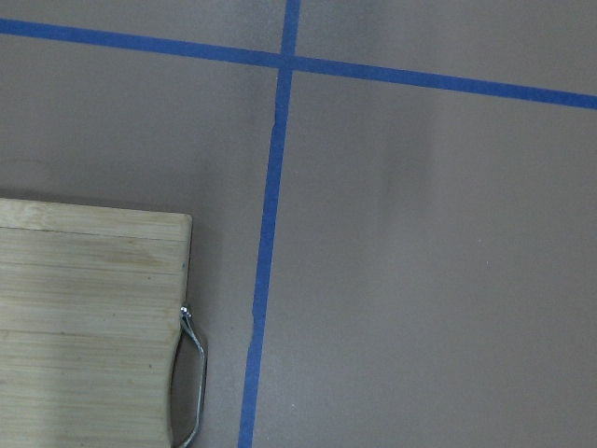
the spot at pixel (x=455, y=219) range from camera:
321mm
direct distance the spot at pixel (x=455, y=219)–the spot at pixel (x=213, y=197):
179mm
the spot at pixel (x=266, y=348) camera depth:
312mm
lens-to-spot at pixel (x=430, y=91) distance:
318mm
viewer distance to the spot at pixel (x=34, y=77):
297mm
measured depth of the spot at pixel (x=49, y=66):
298mm
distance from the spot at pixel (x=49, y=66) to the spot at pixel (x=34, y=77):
13mm
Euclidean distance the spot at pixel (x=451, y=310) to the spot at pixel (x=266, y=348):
140mm
